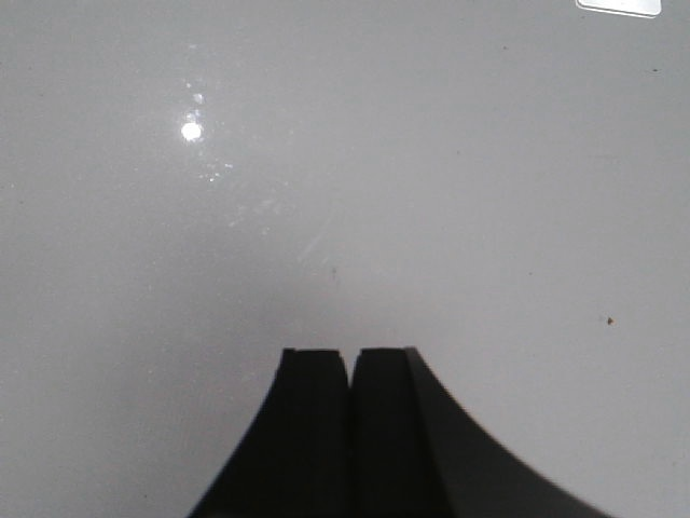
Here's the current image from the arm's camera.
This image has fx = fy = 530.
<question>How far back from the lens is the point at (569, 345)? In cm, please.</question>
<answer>Maybe 28.3 cm.</answer>
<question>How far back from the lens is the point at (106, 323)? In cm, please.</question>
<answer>Maybe 27.1 cm.</answer>
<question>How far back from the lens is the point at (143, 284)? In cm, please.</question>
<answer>Maybe 27.9 cm.</answer>
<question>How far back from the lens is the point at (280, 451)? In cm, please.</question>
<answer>Maybe 8.0 cm.</answer>
